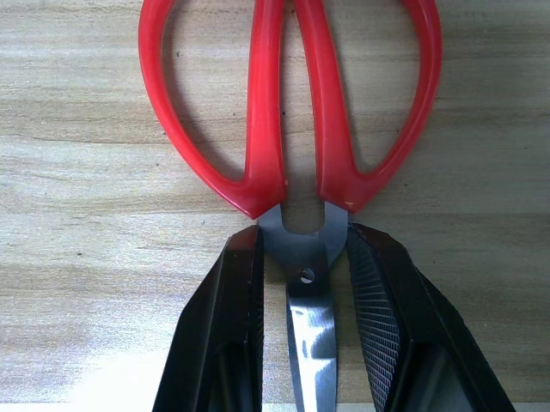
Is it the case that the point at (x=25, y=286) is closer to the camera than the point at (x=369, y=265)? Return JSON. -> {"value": false}
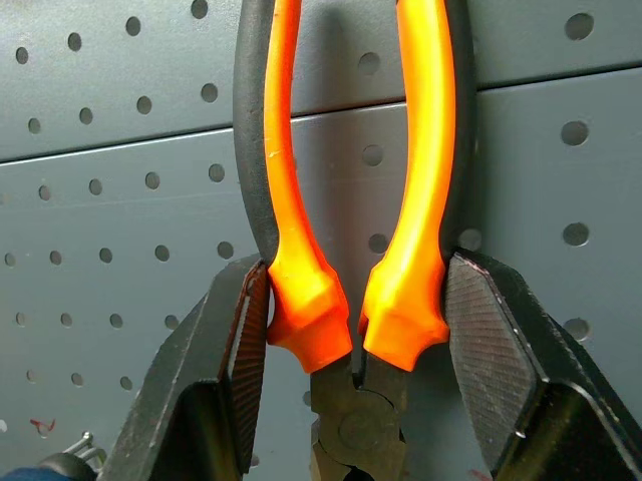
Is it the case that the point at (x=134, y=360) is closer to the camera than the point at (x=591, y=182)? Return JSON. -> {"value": false}
